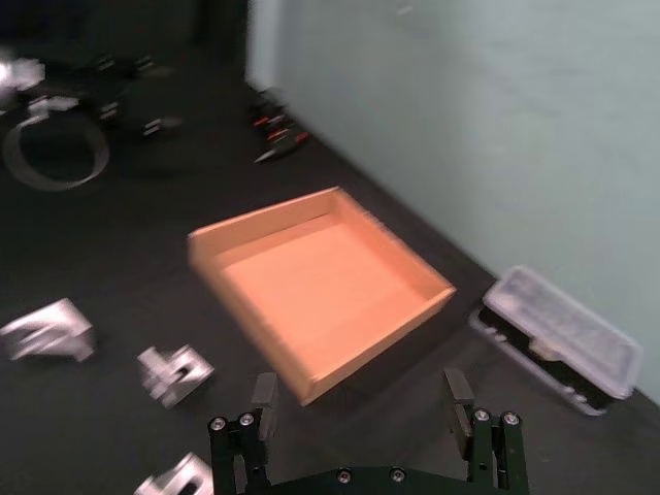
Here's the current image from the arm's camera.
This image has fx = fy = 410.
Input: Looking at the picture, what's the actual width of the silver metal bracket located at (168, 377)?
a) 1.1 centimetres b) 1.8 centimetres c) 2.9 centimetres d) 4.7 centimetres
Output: d)
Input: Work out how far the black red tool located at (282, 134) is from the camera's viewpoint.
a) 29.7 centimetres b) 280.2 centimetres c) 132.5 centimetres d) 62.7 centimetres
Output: d)
